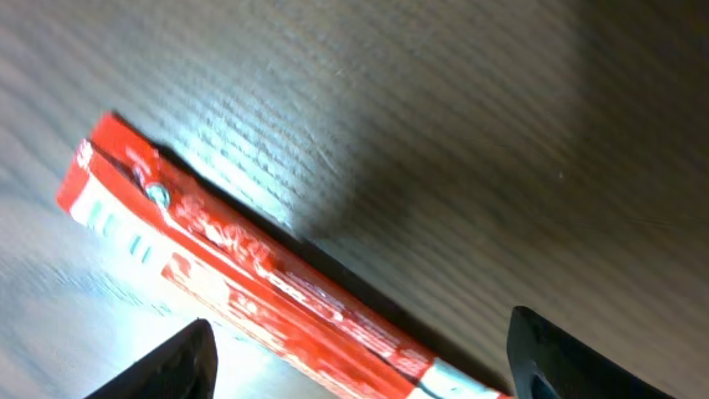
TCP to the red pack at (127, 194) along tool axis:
41mm
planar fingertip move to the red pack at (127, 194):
left: 69mm / up: 22mm
